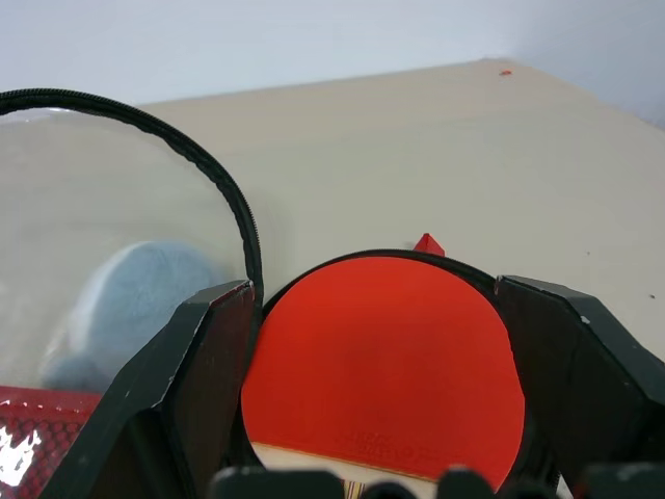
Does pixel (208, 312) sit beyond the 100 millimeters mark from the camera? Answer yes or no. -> no
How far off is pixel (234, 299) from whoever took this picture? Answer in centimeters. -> 8.7 centimeters
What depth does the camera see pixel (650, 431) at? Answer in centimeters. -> 5.8 centimeters
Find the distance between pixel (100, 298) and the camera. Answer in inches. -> 7.8 inches
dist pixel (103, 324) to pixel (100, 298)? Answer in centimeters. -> 1.3 centimeters
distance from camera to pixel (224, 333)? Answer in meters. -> 0.079 meters
